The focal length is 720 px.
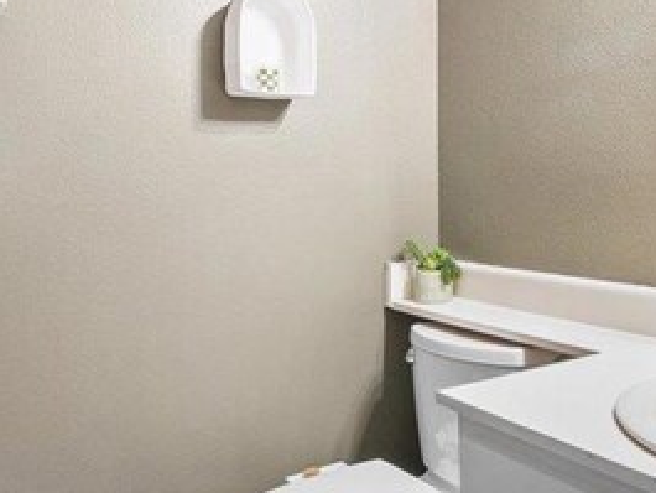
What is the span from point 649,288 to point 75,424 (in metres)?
1.30

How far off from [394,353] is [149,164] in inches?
33.2

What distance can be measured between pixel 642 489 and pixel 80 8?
154 cm

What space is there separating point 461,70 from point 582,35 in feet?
1.63

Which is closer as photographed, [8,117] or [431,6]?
[8,117]

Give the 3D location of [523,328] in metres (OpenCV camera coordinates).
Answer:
(0.45, 0.19, 1.60)

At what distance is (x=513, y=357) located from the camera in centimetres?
154

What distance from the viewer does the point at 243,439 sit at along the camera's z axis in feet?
6.48

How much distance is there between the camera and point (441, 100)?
83.9 inches

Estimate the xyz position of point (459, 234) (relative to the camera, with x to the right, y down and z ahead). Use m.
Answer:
(0.39, -0.04, 2.08)

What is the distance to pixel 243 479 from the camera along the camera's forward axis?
6.51 ft

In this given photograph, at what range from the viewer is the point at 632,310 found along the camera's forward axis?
56.8 inches

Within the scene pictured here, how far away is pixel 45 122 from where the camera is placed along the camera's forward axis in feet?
5.72

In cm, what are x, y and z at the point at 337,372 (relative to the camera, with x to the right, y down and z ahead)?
(5, 35, 208)

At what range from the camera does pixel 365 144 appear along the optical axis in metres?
2.06

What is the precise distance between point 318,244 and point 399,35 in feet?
2.15

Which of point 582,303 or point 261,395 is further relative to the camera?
point 261,395

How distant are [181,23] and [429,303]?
0.95m

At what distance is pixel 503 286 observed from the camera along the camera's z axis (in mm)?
1855

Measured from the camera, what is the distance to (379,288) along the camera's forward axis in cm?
211
